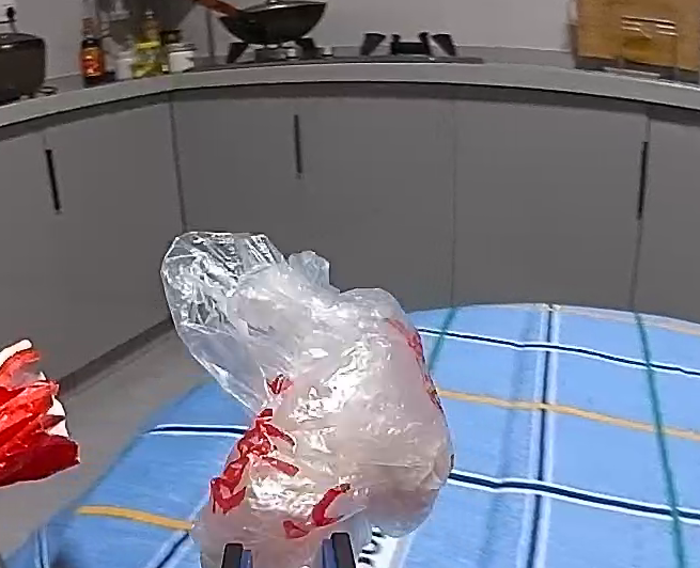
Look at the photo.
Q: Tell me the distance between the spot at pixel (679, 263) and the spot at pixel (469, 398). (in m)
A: ~1.10 metres
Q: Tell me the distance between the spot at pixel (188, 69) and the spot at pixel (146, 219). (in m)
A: ~0.46 metres
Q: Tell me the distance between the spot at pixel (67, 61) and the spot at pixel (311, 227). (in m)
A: ~1.12 metres
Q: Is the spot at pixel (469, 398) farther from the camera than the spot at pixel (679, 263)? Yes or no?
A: no
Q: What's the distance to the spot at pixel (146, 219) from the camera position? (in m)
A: Its depth is about 1.75 metres.
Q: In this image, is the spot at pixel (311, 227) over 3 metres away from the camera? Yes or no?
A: no
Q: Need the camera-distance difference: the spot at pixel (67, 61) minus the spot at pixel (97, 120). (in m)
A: Depth difference is 0.50 metres.
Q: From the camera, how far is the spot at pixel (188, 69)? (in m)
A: Approximately 1.80 metres.
